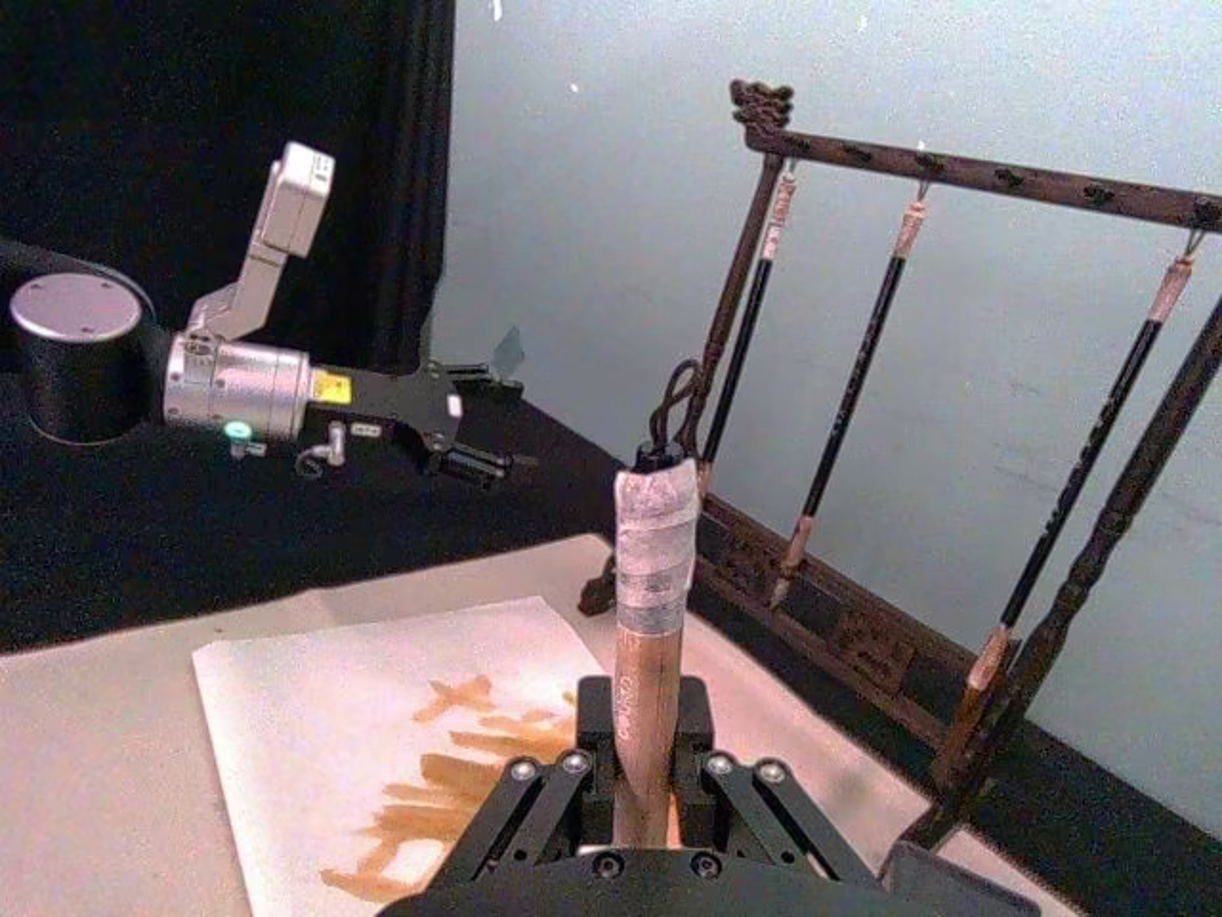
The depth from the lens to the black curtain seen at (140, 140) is 872 millimetres.
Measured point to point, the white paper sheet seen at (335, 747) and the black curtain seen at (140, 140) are 821 millimetres apart.
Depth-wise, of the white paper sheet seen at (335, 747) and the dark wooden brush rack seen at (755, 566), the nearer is the white paper sheet.
